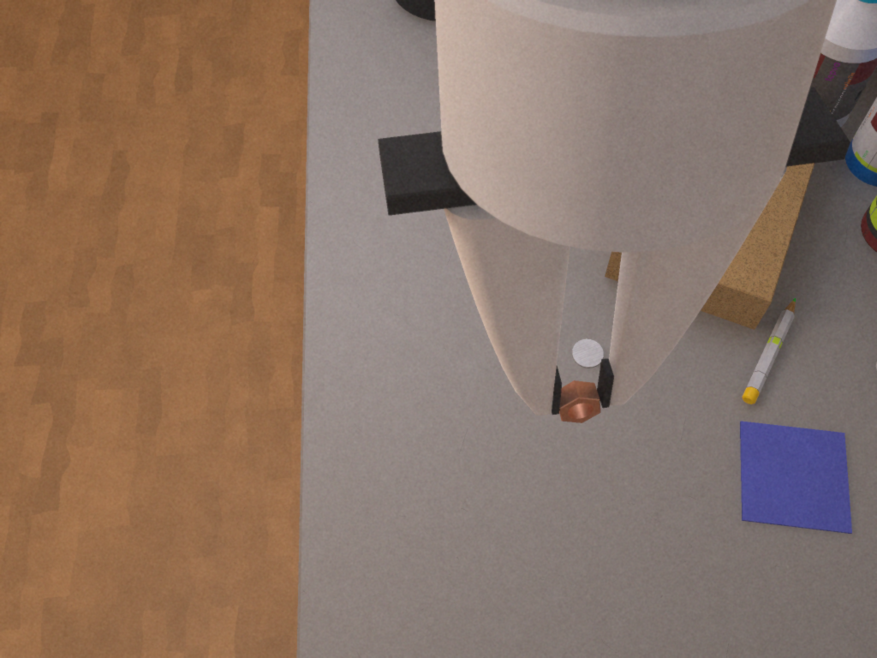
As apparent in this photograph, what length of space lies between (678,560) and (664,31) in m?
0.50

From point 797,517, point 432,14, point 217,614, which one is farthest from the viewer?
point 217,614

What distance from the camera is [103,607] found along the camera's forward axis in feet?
4.30

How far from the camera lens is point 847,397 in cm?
64.8

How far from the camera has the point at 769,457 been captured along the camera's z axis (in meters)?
0.63

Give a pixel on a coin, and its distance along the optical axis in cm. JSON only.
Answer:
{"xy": [587, 353], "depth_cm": 66.4}

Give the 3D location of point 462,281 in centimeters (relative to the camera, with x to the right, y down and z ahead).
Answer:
(1.8, -3.5, 69.6)

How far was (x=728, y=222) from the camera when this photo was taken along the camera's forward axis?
192mm

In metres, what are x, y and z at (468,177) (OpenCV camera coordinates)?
(0.006, -0.032, 0.199)

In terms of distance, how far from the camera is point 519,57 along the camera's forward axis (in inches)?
6.49

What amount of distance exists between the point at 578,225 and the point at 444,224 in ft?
1.76

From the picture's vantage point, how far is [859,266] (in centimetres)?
69.7

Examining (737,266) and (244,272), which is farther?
(244,272)

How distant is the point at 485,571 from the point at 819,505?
222 millimetres

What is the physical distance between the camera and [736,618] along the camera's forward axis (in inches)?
22.84

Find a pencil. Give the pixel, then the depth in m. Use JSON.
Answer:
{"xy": [769, 354], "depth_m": 0.654}

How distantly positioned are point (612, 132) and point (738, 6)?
0.03 meters

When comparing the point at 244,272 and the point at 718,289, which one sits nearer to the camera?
the point at 718,289

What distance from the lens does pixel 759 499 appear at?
0.61 m
